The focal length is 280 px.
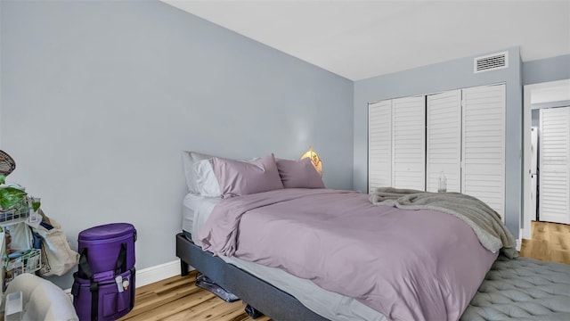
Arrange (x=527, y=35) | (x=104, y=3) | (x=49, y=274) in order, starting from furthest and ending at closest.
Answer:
(x=527, y=35) > (x=104, y=3) > (x=49, y=274)

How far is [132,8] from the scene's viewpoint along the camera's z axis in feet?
7.50

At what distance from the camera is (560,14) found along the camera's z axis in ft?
8.76

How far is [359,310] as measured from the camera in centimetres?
122

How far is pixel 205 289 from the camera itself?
2289 millimetres

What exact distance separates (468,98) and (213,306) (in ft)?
13.0

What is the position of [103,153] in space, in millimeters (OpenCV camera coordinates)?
(-1391, -51, 2152)

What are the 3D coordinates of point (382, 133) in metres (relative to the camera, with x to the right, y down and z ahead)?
(1.61, -0.45, 4.62)

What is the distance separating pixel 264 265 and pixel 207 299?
0.80m

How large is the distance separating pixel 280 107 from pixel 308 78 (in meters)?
0.76

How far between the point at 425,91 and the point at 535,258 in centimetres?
245

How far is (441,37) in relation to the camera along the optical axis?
3.20 meters

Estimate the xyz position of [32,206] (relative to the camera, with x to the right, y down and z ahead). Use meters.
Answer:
(-1.28, 0.23, 1.42)

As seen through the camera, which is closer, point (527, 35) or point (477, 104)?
point (527, 35)

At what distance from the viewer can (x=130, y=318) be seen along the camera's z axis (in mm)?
1869

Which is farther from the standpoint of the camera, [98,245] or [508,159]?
[508,159]

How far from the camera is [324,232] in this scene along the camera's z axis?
1.40 m

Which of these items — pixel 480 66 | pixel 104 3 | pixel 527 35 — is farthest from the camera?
pixel 480 66

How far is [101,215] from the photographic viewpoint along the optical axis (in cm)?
213

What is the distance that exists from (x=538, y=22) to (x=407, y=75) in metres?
1.63

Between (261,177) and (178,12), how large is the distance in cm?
169

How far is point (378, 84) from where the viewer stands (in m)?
4.63

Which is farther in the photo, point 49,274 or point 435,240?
point 49,274
